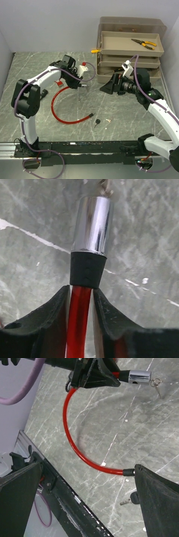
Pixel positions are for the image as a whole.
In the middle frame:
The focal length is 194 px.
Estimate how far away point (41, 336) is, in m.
0.062
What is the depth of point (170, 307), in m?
0.230
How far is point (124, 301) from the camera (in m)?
0.222
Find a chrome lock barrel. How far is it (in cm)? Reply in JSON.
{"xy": [92, 224], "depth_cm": 12.5}
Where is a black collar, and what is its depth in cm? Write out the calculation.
Pixel: (87, 269)
Edge pixels: (83, 286), (89, 252)
Size in the image = √((89 - 83)² + (286 - 252)²) = 35 px
Physical size ≈ 2.2 cm
Distance = focal length × physical size / size in the image = 194 × 2.2 / 35 = 12.2 cm
